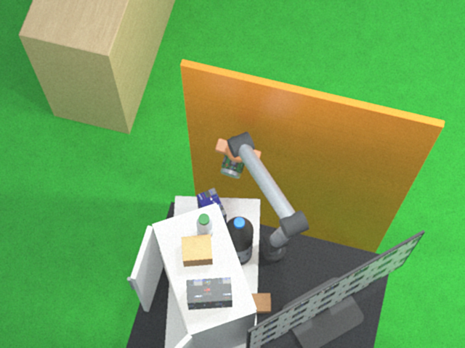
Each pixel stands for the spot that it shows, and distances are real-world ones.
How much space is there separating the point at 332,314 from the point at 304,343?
0.416 ft

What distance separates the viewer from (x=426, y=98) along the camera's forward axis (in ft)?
12.644

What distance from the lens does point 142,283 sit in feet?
8.091

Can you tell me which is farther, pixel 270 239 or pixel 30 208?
pixel 30 208

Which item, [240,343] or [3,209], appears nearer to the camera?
[240,343]

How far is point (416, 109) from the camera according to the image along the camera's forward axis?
3835mm

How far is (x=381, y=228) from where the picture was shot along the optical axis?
3.284 metres

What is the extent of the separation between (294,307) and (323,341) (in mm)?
426

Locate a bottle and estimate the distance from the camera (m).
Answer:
(204, 225), 2.285 m

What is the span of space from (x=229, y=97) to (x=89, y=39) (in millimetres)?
810

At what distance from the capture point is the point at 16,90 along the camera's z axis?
386.9 centimetres

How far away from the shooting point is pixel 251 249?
2.701 meters

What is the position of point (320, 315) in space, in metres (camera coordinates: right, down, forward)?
(0.273, 0.443, 2.709)

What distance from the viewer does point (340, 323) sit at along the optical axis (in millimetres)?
2700

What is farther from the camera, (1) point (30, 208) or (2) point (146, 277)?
(1) point (30, 208)

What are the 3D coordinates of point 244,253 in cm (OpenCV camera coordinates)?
(3.7, 24.3, 265.7)

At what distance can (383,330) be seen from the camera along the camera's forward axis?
347.2cm

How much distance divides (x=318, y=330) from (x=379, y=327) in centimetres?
86.0
